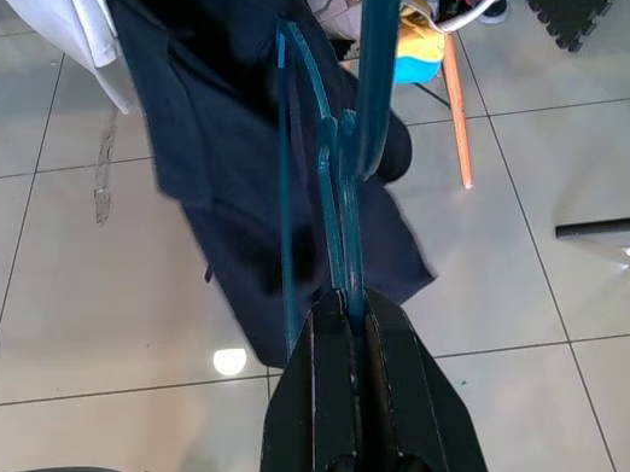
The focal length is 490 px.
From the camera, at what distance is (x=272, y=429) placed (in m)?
0.07

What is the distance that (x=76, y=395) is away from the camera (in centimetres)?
87.8

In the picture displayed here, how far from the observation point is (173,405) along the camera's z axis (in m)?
0.85

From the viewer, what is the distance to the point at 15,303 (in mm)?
1008

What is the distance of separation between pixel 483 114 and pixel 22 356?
108.8 cm

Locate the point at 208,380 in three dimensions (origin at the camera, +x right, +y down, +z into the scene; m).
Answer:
(-0.192, 0.260, 0.867)

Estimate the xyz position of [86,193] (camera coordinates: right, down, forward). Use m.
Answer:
(-0.552, -0.102, 1.157)

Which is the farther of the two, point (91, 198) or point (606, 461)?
point (91, 198)

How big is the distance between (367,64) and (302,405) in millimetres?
51

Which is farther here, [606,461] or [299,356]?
[606,461]

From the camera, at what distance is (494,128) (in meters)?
1.06

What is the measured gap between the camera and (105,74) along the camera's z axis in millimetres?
540

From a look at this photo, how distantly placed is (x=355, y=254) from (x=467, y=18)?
2.379 feet

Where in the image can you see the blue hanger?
(342, 194)

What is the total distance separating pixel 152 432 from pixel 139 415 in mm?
41

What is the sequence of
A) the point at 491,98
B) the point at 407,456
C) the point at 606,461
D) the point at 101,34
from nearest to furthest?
1. the point at 407,456
2. the point at 101,34
3. the point at 606,461
4. the point at 491,98

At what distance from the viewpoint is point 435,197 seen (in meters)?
1.00

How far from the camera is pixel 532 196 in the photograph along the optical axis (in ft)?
3.13

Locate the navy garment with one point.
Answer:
(228, 134)
